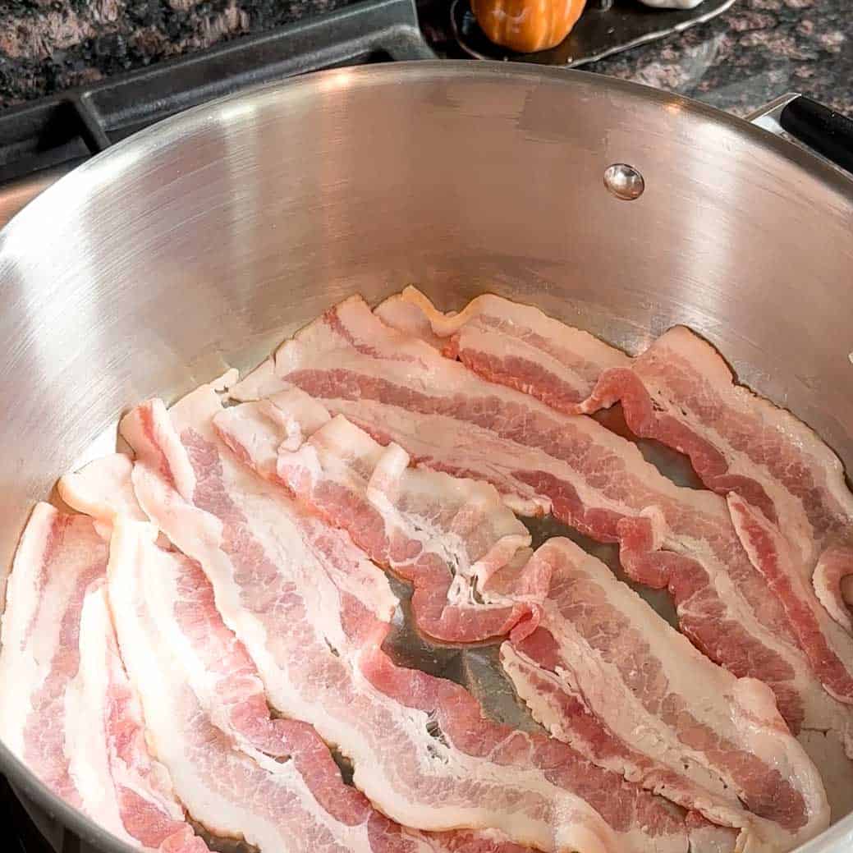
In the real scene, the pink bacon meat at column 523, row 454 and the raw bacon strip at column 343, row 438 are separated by 54 millimetres, point to point.
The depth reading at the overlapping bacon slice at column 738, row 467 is 557 millimetres.
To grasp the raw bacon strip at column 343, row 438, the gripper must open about 37 millimetres.
